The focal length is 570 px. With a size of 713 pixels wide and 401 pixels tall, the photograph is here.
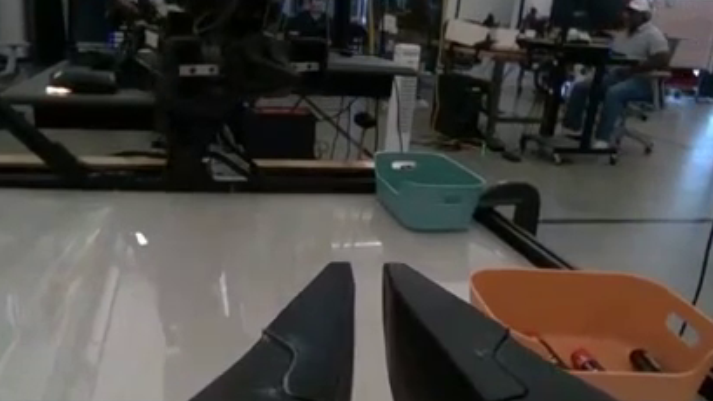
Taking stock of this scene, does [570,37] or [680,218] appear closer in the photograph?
[680,218]

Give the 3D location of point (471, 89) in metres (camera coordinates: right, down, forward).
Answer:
(0.937, -0.918, 4.746)

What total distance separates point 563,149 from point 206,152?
13.967 ft

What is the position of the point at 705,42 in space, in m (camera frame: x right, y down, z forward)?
(2.623, -1.198, 4.447)

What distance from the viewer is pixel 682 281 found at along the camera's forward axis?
257.2cm

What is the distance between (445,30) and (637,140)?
1796mm

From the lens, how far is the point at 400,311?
0.300 ft

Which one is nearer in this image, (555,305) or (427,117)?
(555,305)

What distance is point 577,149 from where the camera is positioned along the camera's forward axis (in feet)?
15.08

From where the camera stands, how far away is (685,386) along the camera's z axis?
37.4cm

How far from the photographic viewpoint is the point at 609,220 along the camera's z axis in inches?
129.01

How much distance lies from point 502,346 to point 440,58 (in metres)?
4.98

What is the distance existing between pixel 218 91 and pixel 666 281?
2520 millimetres

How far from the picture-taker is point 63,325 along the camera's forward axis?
40.7 centimetres

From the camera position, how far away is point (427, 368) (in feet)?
0.26

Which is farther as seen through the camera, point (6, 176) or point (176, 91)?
point (6, 176)

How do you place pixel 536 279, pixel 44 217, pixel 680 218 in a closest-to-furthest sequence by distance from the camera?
pixel 536 279, pixel 44 217, pixel 680 218

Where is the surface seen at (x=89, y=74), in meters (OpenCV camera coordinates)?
(-0.515, -0.244, 1.044)

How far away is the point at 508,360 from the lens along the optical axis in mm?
69

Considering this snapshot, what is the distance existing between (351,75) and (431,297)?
1.06 metres

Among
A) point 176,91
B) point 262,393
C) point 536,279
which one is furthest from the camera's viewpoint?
point 176,91

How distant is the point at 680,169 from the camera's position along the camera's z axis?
15.000ft

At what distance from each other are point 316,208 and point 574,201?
314.0cm
